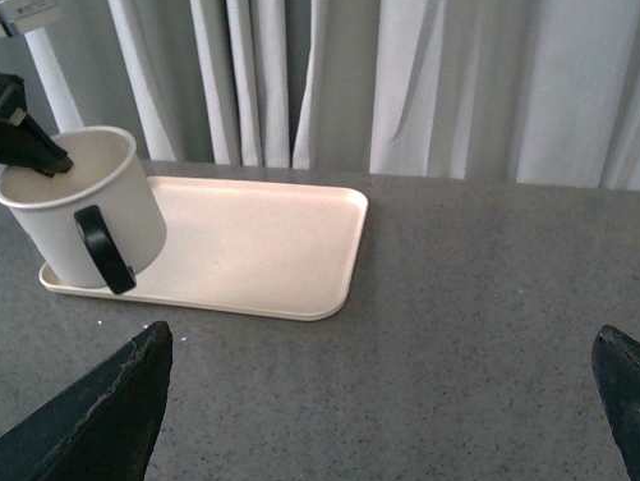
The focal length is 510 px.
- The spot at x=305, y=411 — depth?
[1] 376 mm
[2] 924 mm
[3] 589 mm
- 1
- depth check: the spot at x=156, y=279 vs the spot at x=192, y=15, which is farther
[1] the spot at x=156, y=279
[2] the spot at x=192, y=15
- 2
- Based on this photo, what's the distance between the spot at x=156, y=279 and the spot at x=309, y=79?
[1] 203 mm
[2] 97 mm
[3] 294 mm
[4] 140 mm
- 3
